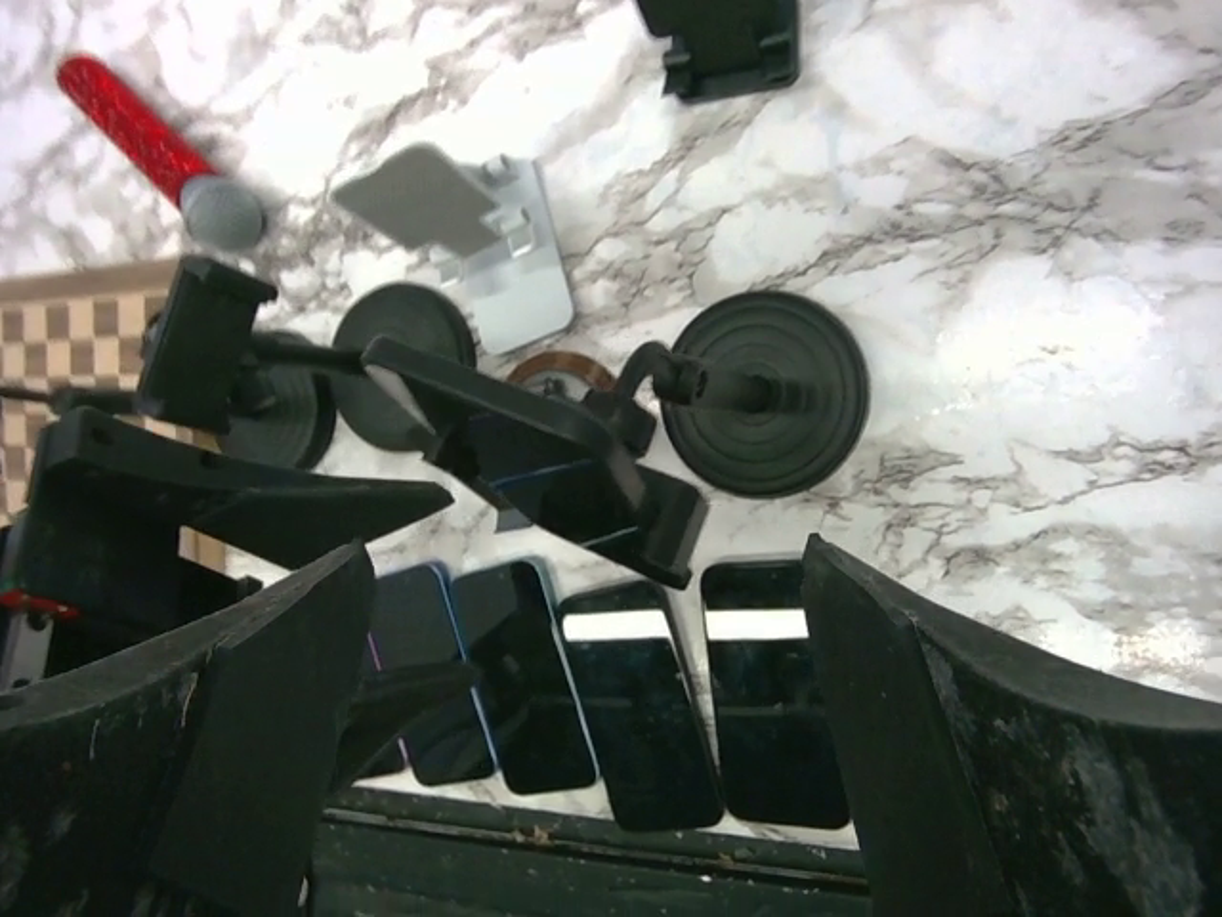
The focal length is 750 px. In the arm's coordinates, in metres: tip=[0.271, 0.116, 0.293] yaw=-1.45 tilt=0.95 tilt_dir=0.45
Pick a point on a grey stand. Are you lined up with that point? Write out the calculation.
Grey stand: pixel (459, 220)
Where the gripper would land, going straight down: (693, 532)
Error right in the picture ≈ -0.177 m
Error up in the picture ≈ 0.154 m
Picture right, in the arm's axes = (cos(yaw), sin(yaw)) = (cos(-1.45), sin(-1.45)) = (0.121, -0.993)
Picture up, in the arm's axes = (-sin(yaw), cos(yaw)) = (0.993, 0.121)
Move = error right × picture right + error up × picture up = -0.177 × (0.121, -0.993) + 0.154 × (0.993, 0.121) = (0.132, 0.194) m
Goal = tip + move = (0.271, 0.116) + (0.132, 0.194) = (0.403, 0.310) m
Length of the move = √(0.132² + 0.194²) = 0.235 m
Lined up (within 0.02 m)? 0.235 ≥ 0.02, so no
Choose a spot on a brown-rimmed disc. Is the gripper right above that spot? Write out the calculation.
Brown-rimmed disc: pixel (552, 373)
Where the gripper would land, going straight down: (693, 532)
Error right in the picture ≈ -0.154 m
Error up in the picture ≈ 0.076 m
Picture right, in the arm's axes = (cos(yaw), sin(yaw)) = (cos(-1.45), sin(-1.45)) = (0.121, -0.993)
Picture up, in the arm's axes = (-sin(yaw), cos(yaw)) = (0.993, 0.121)
Move = error right × picture right + error up × picture up = -0.154 × (0.121, -0.993) + 0.076 × (0.993, 0.121) = (0.057, 0.162) m
Goal = tip + move = (0.271, 0.116) + (0.057, 0.162) = (0.328, 0.278) m
Length of the move = √(0.057² + 0.162²) = 0.172 m
Lined up (within 0.02 m)? 0.172 ≥ 0.02, so no
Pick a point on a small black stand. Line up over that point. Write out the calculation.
Small black stand: pixel (716, 39)
Where the gripper would land, going straight down: (693, 532)
Error right in the picture ≈ -0.040 m (as if seen from straight overhead; perspective puts the point's pixel right of the landing spot)
Error up in the picture ≈ 0.239 m
Picture right, in the arm's axes = (cos(yaw), sin(yaw)) = (cos(-1.45), sin(-1.45)) = (0.121, -0.993)
Picture up, in the arm's axes = (-sin(yaw), cos(yaw)) = (0.993, 0.121)
Move = error right × picture right + error up × picture up = -0.040 × (0.121, -0.993) + 0.239 × (0.993, 0.121) = (0.232, 0.069) m
Goal = tip + move = (0.271, 0.116) + (0.232, 0.069) = (0.503, 0.185) m
Length of the move = √(0.232² + 0.069²) = 0.242 m
Lined up before moving (within 0.02 m)? 0.242 ≥ 0.02, so no
